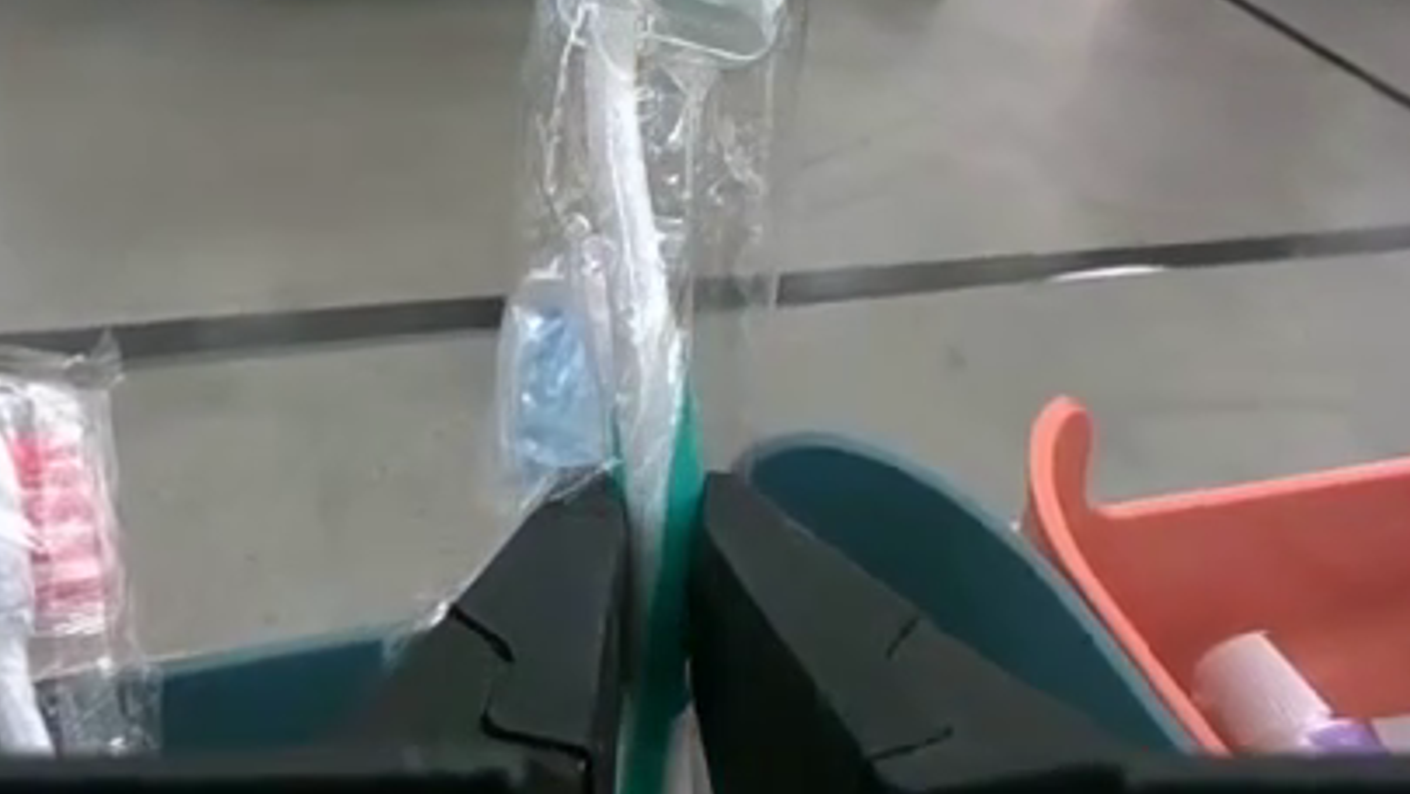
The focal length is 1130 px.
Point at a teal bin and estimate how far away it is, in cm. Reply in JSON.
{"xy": [879, 506], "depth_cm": 16.2}
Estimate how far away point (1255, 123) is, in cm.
242.7
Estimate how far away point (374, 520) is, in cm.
129.4
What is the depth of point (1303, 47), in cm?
282.3
